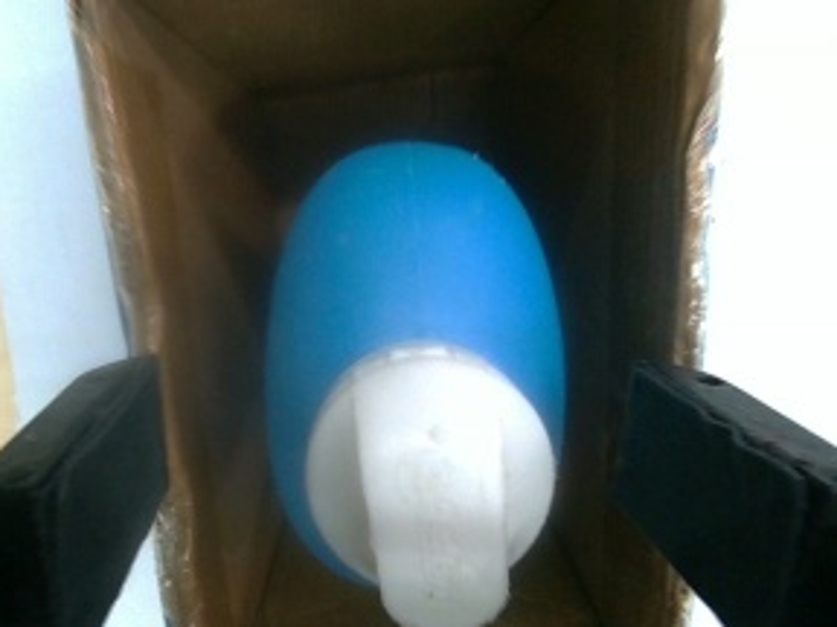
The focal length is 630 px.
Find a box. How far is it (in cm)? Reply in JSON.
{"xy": [591, 134], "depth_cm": 13.6}
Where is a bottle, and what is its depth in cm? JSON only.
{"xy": [434, 239], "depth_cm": 10.0}
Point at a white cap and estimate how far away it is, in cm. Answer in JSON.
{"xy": [428, 454], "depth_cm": 7.3}
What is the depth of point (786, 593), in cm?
6.4
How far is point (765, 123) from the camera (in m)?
0.24
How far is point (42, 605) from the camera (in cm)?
6.4
